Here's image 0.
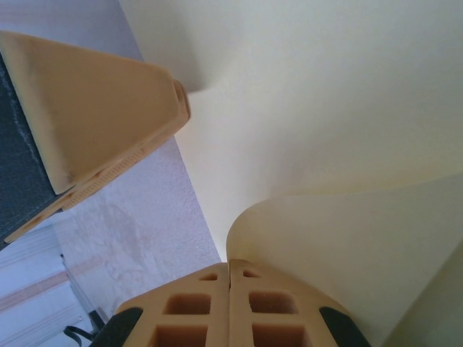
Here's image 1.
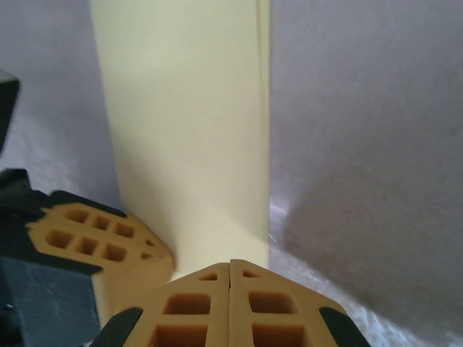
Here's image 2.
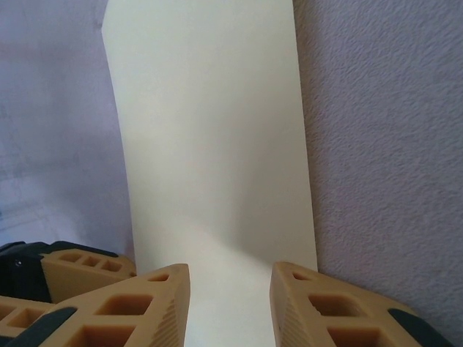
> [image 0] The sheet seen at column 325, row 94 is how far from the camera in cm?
The depth is 6.2cm.
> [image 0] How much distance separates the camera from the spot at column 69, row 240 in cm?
Close to 42.8cm.
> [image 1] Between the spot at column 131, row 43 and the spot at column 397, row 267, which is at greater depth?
It would be the spot at column 131, row 43.
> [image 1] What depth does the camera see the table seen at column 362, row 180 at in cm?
7.9cm from the camera.
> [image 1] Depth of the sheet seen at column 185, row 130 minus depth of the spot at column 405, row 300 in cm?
The gap is 3.9cm.
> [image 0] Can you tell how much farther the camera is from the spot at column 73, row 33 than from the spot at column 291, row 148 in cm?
The spot at column 73, row 33 is 9.2cm farther back.
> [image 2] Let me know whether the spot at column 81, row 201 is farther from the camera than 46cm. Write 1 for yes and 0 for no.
0
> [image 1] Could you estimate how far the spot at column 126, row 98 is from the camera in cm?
Somewhere near 14.0cm.
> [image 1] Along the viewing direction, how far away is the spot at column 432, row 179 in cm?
The spot at column 432, row 179 sits about 6.8cm away.
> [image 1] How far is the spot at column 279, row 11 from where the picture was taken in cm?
The depth is 8.1cm.
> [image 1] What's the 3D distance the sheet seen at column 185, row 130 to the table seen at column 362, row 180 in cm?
roughly 7.1cm
